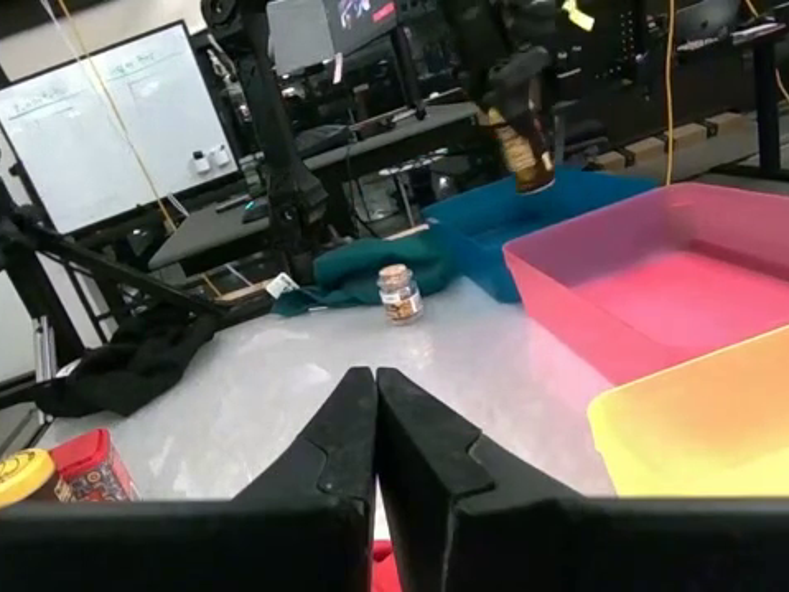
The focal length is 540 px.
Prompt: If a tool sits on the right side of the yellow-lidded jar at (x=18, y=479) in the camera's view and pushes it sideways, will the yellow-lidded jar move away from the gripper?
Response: Yes

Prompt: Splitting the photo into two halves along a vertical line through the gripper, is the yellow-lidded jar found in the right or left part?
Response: Left

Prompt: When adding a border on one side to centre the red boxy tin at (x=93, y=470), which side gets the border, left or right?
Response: Left

